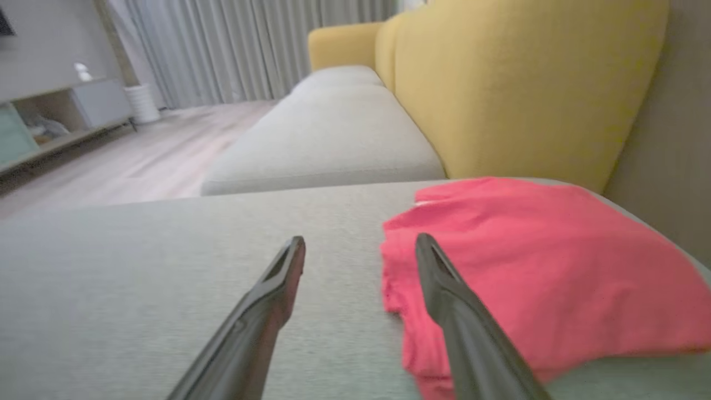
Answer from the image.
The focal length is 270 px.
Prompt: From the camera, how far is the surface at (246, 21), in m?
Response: 2.956

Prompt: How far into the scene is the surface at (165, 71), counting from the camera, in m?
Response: 3.197

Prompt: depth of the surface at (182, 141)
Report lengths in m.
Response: 2.080

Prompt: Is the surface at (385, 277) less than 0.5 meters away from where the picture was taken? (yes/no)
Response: Yes

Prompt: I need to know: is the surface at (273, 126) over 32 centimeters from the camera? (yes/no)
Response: Yes

